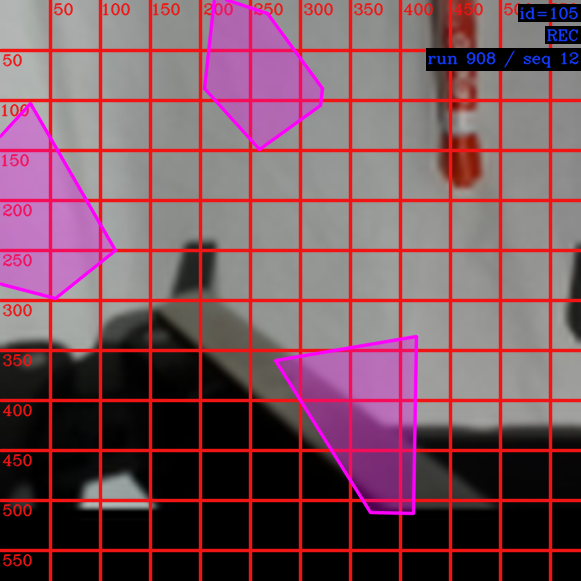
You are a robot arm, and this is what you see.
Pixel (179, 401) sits 9.8 cm from the camera.
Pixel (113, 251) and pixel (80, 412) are 27.9 cm apart.
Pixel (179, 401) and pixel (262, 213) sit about 26.5 cm from each other.
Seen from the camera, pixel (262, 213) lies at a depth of 35.7 cm.
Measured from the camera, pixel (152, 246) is 36.9 cm away.
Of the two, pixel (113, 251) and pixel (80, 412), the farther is pixel (113, 251).
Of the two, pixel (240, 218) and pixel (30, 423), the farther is pixel (240, 218).
